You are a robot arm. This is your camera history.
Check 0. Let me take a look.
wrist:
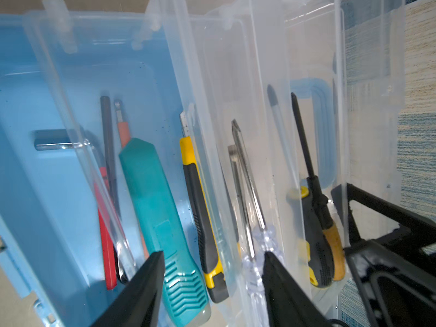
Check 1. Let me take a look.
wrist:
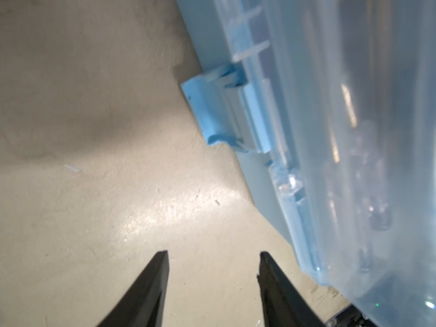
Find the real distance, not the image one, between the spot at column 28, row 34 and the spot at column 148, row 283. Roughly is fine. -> 14cm
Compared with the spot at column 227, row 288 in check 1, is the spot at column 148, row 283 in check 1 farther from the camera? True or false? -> false
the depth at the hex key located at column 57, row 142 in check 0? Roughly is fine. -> 17cm
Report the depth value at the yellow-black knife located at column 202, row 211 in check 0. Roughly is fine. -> 15cm
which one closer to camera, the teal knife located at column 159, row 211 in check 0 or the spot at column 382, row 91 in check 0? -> the teal knife located at column 159, row 211 in check 0
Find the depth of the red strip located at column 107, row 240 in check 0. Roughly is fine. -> 20cm
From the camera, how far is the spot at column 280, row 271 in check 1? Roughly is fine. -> 8cm
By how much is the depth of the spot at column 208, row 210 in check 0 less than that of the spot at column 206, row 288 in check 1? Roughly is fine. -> 5cm
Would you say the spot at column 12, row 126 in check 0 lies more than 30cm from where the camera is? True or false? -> false
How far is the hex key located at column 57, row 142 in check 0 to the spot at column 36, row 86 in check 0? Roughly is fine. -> 5cm
